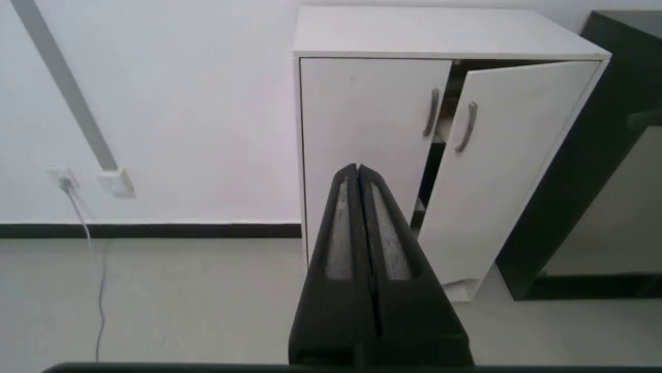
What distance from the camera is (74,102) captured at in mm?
780

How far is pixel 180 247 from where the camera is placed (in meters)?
1.096

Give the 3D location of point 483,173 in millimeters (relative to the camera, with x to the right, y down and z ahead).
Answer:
(293, -32, 648)

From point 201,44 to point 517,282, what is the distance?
3.341 ft

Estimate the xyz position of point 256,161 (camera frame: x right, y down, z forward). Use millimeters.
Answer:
(-205, -80, 927)

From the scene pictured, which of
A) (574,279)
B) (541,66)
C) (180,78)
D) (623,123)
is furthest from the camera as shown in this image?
(574,279)

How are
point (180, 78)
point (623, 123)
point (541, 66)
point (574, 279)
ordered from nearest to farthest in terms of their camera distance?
point (541, 66) < point (623, 123) < point (180, 78) < point (574, 279)

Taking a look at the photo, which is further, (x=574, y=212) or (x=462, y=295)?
(x=462, y=295)

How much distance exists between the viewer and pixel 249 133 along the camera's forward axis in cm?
86.7

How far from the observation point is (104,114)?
32.27 inches

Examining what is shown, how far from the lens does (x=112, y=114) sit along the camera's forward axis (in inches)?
32.29

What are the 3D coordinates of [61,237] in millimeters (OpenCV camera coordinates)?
(-892, 157, 1109)

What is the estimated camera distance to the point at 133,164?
3.019ft

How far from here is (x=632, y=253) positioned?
0.879 metres

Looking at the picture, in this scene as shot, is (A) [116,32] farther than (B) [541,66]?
Yes

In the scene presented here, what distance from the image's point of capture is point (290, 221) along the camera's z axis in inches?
43.02

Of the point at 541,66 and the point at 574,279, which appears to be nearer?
the point at 541,66

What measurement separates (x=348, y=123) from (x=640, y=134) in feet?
1.729

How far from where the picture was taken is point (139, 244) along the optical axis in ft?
3.609

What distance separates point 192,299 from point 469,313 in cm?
79.9

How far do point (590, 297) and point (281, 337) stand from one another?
923 mm

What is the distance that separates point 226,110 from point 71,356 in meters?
0.727

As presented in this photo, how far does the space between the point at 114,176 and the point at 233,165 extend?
325 millimetres
